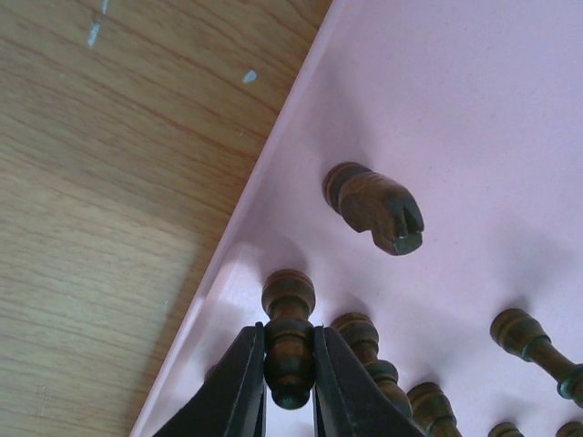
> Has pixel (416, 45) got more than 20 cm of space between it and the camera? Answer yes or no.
No.
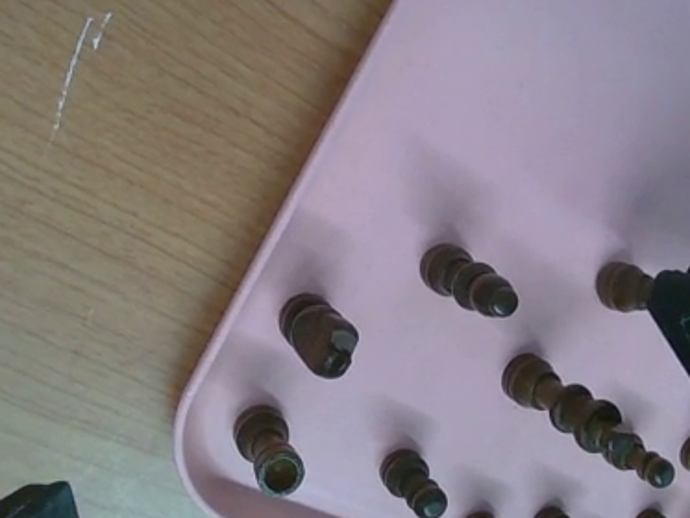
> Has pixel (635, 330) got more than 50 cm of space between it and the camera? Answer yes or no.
No.
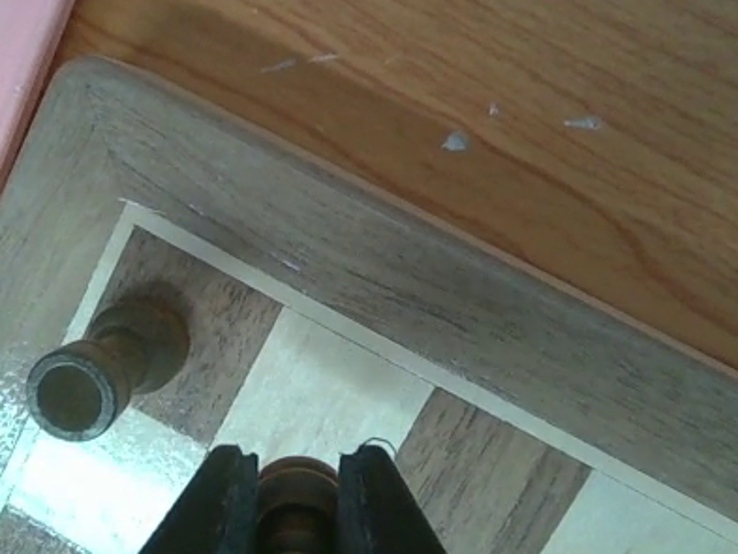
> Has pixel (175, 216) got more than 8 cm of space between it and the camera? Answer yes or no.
Yes.
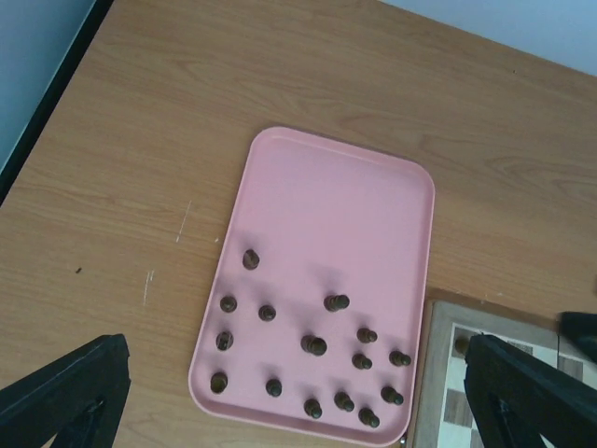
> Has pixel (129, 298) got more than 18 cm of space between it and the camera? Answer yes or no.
Yes.
